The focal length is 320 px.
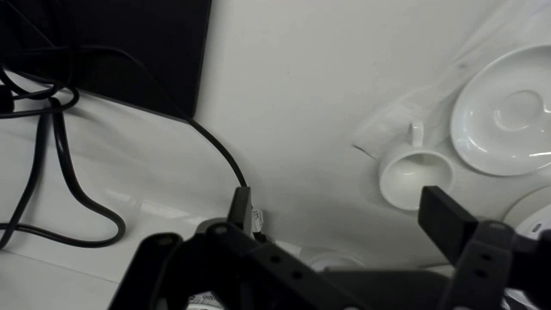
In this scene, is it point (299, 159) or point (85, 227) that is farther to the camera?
point (85, 227)

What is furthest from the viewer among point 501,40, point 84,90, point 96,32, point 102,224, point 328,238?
point 102,224

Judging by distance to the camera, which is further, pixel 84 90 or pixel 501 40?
pixel 84 90

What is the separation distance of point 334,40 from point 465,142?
152 millimetres

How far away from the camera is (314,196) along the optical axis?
13.82 inches

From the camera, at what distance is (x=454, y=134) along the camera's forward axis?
0.28 metres

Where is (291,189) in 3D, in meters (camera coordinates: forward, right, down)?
(0.351, 0.016, 0.037)

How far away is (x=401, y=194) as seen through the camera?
32.4 centimetres

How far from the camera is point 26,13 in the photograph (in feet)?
0.92

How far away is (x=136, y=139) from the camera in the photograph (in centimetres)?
34.4

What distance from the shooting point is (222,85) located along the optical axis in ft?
0.99

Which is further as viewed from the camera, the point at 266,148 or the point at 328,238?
the point at 328,238

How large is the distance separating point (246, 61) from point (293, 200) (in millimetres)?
161

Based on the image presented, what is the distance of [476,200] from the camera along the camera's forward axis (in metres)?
0.33

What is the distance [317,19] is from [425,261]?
0.988 feet

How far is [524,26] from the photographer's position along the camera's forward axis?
0.25m

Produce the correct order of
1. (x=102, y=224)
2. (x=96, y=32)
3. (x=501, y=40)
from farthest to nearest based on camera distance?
(x=102, y=224)
(x=96, y=32)
(x=501, y=40)

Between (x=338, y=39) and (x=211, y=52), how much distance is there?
4.47 inches

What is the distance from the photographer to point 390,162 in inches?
11.52

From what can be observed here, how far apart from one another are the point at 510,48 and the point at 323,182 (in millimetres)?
200

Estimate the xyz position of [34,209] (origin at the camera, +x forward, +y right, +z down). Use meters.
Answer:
(0.418, -0.322, 0.070)

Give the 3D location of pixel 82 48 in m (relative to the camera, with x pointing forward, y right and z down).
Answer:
(0.287, -0.176, -0.098)

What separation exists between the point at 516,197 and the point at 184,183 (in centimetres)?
35.2
